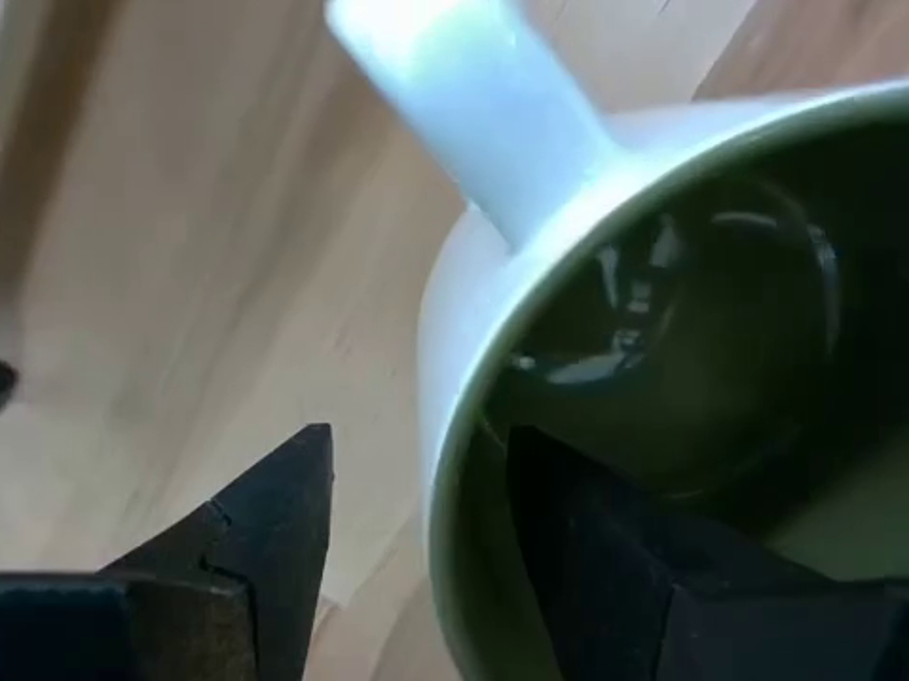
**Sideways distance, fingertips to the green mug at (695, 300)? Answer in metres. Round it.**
0.06m to the right

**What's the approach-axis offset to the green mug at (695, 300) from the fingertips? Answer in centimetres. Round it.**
Approx. 4cm

